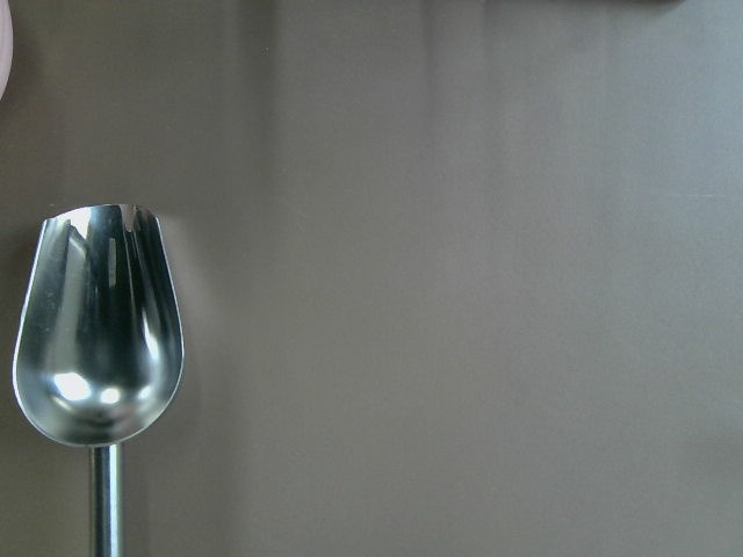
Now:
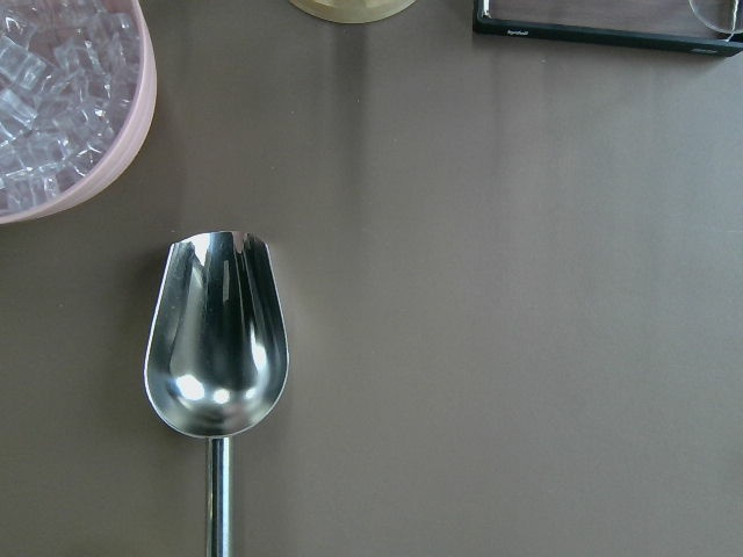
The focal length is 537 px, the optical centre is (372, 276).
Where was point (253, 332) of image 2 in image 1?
[146, 321]
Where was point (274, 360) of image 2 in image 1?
[169, 353]
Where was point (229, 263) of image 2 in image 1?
[116, 242]
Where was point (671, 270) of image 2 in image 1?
[626, 240]
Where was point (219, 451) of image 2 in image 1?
[105, 462]
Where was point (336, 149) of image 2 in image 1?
[242, 105]
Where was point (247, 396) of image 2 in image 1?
[141, 395]
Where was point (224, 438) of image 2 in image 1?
[110, 445]
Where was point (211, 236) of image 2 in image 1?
[95, 210]
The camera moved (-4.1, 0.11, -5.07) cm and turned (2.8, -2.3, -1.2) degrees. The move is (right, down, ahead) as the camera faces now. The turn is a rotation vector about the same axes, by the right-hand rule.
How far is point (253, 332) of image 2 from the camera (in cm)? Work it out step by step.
Same point in image 1: (146, 321)
Lens distortion: small
Without the rotation = (146, 321) rotated by (-2.8, 2.3, 1.2) degrees = (169, 342)
Parallax in x = 169 - 253 = -84 px
Pixels from centre = 169 - 372 = -203 px
Depth = (focal length * move right - pixels from centre * move ahead) / parallax = (537 * (-4.1) - (-203) * (-5.07)) / (-84) = (-2201.7 - 1029.21) / (-84) = -3230.91 / (-84) = 38.5 cm
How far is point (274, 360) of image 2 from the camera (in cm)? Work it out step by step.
Same point in image 1: (169, 353)
Lens distortion: small
Without the rotation = (169, 353) rotated by (-2.8, 2.3, 1.2) degrees = (190, 375)
Parallax in x = 190 - 274 = -84 px
Pixels from centre = 190 - 372 = -182 px
Depth = (focal length * move right - pixels from centre * move ahead) / parallax = (537 * (-4.1) - (-182) * (-5.07)) / (-84) = (-2201.7 - 922.74) / (-84) = -3124.44 / (-84) = 37.2 cm
